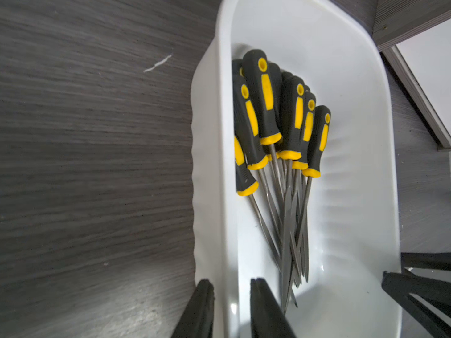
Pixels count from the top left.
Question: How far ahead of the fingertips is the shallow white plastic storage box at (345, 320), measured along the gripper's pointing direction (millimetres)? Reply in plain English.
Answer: Depth-wise, along the approach, the shallow white plastic storage box at (345, 320) lies in front of the fingers by 42 millimetres.

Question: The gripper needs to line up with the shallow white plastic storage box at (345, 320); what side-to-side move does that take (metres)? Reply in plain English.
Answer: The lateral offset of the shallow white plastic storage box at (345, 320) from the gripper fingertips is 0.099 metres right.

